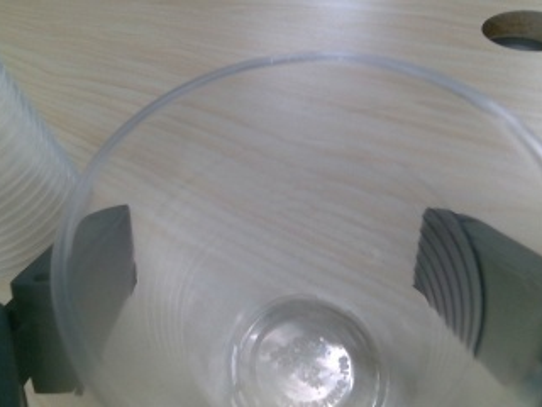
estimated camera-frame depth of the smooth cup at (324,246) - 15.3 cm
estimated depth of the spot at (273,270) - 14.8 cm
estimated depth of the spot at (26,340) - 6.2 cm
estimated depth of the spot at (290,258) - 15.0 cm
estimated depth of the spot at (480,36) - 23.9 cm
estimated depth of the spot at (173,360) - 11.2 cm
